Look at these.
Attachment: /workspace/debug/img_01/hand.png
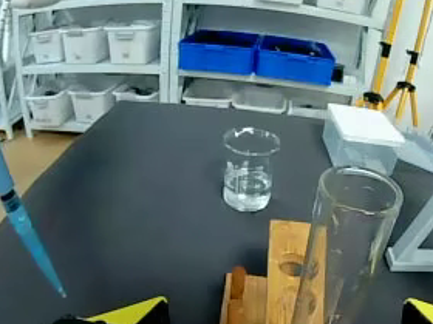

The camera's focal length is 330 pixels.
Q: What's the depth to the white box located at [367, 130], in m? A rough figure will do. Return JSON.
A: {"result_m": 0.5}
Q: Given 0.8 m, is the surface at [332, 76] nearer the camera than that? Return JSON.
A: {"result": false}
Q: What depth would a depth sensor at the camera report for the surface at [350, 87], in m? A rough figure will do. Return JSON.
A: {"result_m": 1.7}
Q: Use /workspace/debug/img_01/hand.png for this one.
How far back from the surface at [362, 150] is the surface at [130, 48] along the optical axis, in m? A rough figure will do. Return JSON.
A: {"result_m": 1.3}
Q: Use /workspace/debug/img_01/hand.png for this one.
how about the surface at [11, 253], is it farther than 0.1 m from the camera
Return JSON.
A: {"result": true}
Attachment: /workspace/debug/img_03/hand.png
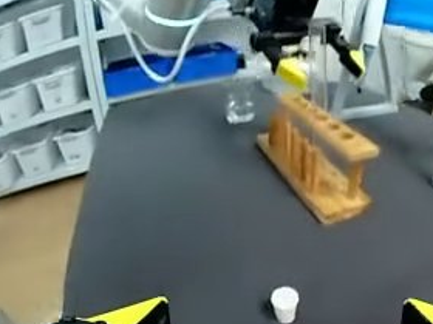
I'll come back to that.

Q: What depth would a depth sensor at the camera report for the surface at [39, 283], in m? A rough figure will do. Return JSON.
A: {"result_m": 1.4}
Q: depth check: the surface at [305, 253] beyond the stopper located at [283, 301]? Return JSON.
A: {"result": true}
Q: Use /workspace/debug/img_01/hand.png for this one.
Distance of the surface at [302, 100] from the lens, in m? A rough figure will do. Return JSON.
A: {"result_m": 2.1}
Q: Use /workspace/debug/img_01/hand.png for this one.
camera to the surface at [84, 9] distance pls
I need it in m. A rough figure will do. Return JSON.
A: {"result_m": 2.2}
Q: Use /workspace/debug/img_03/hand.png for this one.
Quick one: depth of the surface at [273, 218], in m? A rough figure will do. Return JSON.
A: {"result_m": 0.4}
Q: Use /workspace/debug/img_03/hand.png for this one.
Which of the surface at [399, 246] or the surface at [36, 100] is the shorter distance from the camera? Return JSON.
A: {"result": "surface at [399, 246]"}
